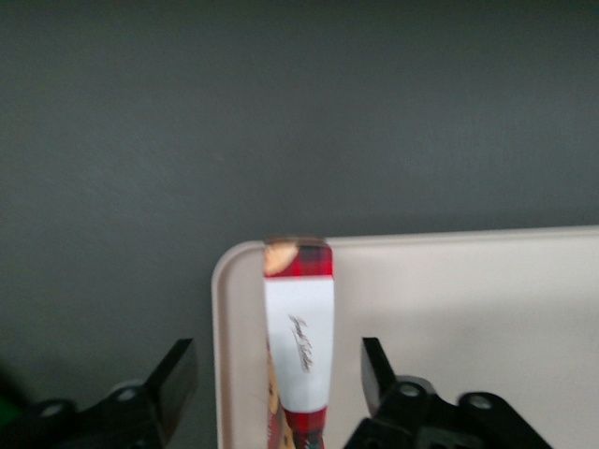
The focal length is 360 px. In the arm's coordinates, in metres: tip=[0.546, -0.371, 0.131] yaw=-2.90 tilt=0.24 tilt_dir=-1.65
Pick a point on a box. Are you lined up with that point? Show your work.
Box: at (298, 351)
Where the gripper would land: (274, 335)
Gap right in the image ≈ 0.011 m
Gap up in the image ≈ -0.008 m
Image right, in the arm's axes = (cos(yaw), sin(yaw)) = (cos(-2.90), sin(-2.90)) = (-0.971, -0.239)
Image up, in the arm's axes = (-sin(yaw), cos(yaw)) = (0.239, -0.971)
Move = gap right × image right + gap up × image up = 0.011 × (-0.971, -0.239) + (-0.008) × (0.239, -0.971) = (-0.013, 0.005) m
New position = tip + move = (0.546, -0.371) + (-0.013, 0.005) = (0.533, -0.366) m
Length of the move = √((-0.013)² + 0.005²) = 0.014 m
Lined up (within 0.02 m)? 0.014 < 0.02, so yes
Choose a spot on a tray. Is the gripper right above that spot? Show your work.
Tray: at (468, 338)
Where the gripper would land: (274, 335)
Gap right in the image ≈ 0.158 m
Gap up in the image ≈ -0.030 m
Image right, in the arm's axes = (cos(yaw), sin(yaw)) = (cos(-2.90), sin(-2.90)) = (-0.971, -0.239)
Image up, in the arm's axes = (-sin(yaw), cos(yaw)) = (0.239, -0.971)
Move = gap right × image right + gap up × image up = 0.158 × (-0.971, -0.239) + (-0.030) × (0.239, -0.971) = (-0.161, -0.009) m
New position = tip + move = (0.546, -0.371) + (-0.161, -0.009) = (0.385, -0.380) m
Length of the move = √((-0.161)² + (-0.009)²) = 0.161 m
Lined up (within 0.02 m)? 0.161 ≥ 0.02, so no
